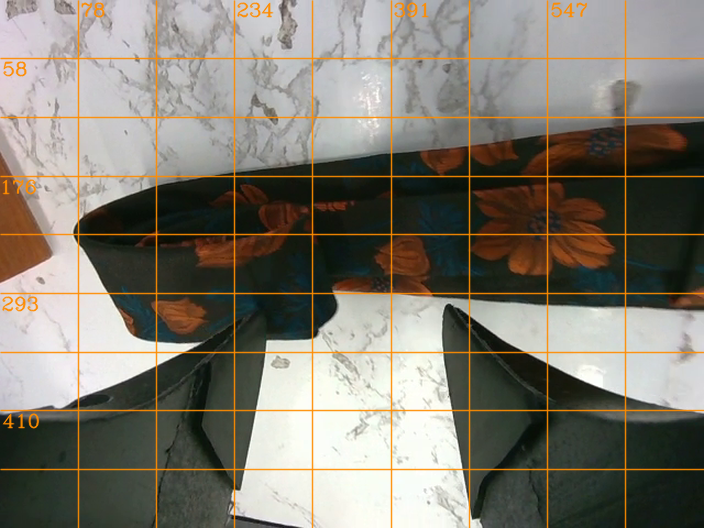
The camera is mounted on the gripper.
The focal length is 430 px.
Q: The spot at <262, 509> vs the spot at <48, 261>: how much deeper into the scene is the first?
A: Approx. 5.6 cm.
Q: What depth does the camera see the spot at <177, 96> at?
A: Approx. 16.7 cm.
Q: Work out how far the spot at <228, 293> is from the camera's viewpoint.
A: Approx. 14.3 cm.
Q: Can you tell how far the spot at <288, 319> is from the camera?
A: Approx. 15.1 cm.
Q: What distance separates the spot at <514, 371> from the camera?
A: Approx. 9.0 cm.
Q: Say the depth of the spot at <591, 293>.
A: Approx. 14.9 cm.
